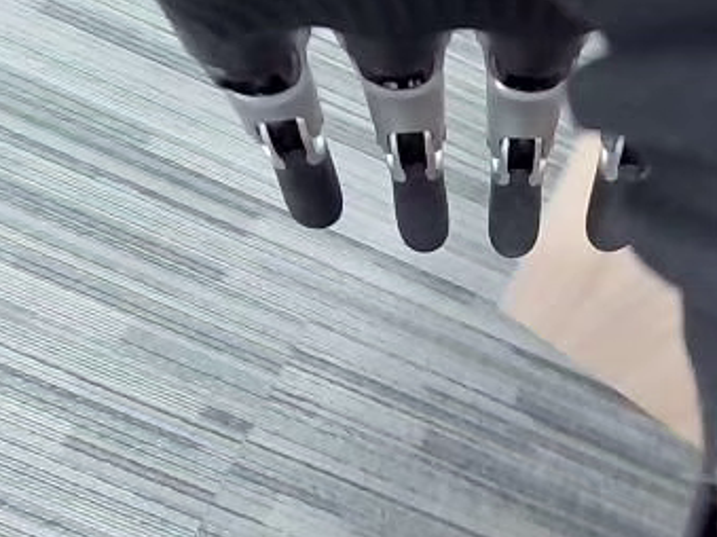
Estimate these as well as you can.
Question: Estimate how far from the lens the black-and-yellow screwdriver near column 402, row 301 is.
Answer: No black-and-yellow screwdriver in view

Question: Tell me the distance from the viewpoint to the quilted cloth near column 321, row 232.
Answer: Not in the image

Question: At which pixel can you see the grey striped carpet, and how far away, in meters?
Answer: column 41, row 379, 0.647 meters

